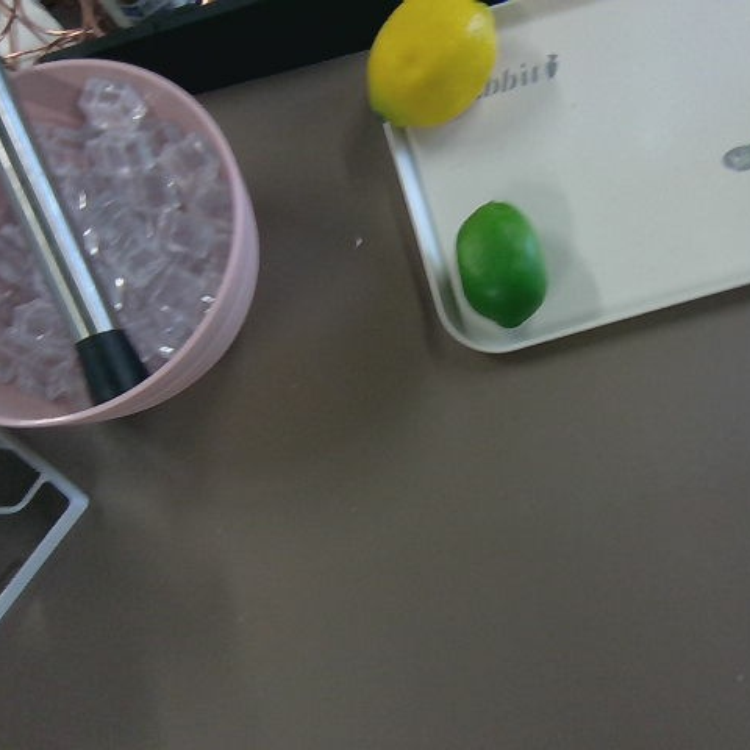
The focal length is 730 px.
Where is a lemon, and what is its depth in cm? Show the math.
Position in the image: (433, 53)
Endpoints: (367, 63), (494, 63)
Size in the image = 494 - 367 = 127 px
Actual size ≈ 7.4 cm
Depth = focal length × actual size / size in the image = 730 × 7.4 / 127 = 42.5 cm
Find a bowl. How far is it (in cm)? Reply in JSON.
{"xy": [49, 89], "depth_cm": 38.5}
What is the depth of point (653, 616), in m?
0.383
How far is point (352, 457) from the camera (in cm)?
41.6
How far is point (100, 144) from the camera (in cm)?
39.0
